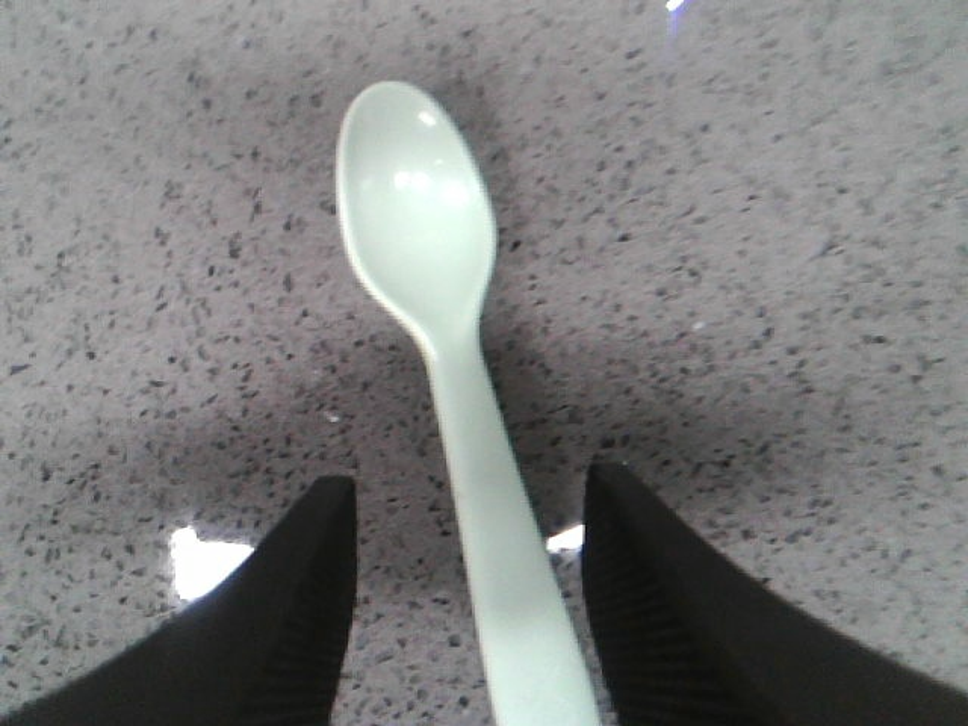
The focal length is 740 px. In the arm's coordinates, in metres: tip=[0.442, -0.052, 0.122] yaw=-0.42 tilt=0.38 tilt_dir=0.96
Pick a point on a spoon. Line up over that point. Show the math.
Spoon: at (412, 195)
Going straight down, the gripper lands at: (452, 466)
Gap right in the image ≈ -0.010 m
Gap up in the image ≈ 0.058 m
Image right, in the arm's axes = (cos(yaw), sin(yaw)) = (cos(-0.42), sin(-0.42)) = (0.913, -0.408)
Image up, in the arm's axes = (-sin(yaw), cos(yaw)) = (0.408, 0.913)
Move = gap right × image right + gap up × image up = -0.010 × (0.913, -0.408) + 0.058 × (0.408, 0.913) = (0.015, 0.057) m
Target = tip + move = (0.442, -0.052) + (0.015, 0.057) = (0.457, 0.005) m
Distance to move = √(0.015² + 0.057²) = 0.059 m
Already lined up (within 0.02 m)? 0.059 ≥ 0.02, so no
